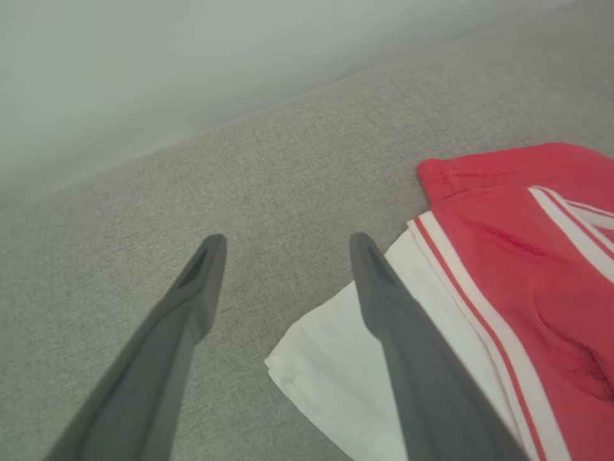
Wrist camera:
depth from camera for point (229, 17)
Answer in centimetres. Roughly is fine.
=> ~33 centimetres
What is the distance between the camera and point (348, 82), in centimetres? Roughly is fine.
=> ~29 centimetres
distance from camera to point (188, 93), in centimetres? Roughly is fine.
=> ~39 centimetres
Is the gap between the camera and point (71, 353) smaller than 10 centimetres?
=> nope
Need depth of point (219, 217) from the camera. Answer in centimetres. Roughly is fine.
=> ~23 centimetres
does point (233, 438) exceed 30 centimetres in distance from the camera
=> nope
